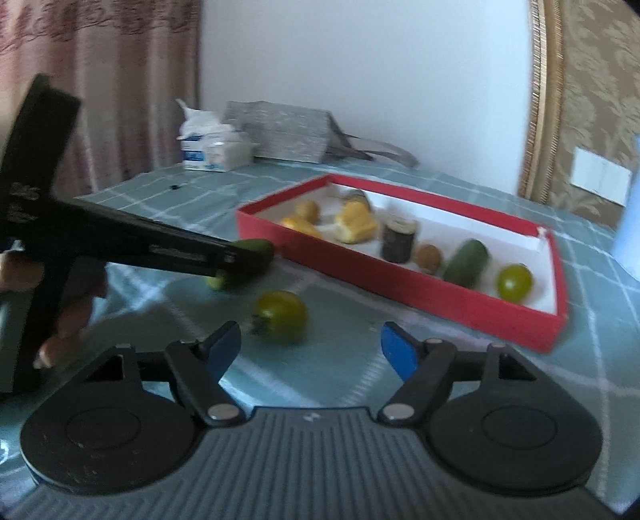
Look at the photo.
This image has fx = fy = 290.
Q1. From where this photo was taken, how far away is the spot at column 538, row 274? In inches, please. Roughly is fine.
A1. 10 inches

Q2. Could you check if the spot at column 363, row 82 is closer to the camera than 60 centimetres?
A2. Nope

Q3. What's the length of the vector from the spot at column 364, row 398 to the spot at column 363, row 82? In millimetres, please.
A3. 859 millimetres

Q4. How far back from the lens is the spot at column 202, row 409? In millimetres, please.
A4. 56 millimetres

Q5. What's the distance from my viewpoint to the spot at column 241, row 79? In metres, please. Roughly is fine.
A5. 0.99 metres

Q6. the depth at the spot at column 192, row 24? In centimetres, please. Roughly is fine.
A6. 94 centimetres

